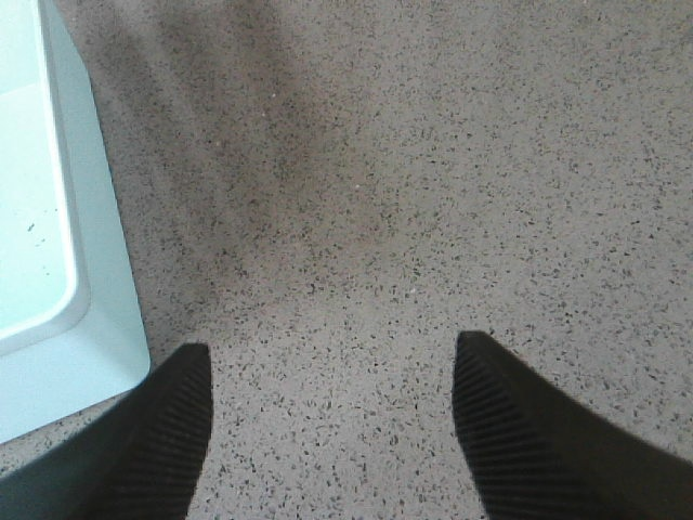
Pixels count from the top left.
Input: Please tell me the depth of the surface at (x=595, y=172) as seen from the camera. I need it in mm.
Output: about 344 mm
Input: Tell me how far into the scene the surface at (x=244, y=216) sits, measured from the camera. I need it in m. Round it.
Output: about 0.35 m
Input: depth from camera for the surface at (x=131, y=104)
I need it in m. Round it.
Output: about 0.43 m
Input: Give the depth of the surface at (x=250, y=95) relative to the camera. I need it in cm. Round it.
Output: about 42 cm
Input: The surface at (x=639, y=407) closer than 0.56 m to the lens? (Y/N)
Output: Y
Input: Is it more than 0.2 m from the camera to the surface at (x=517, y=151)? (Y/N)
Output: Y
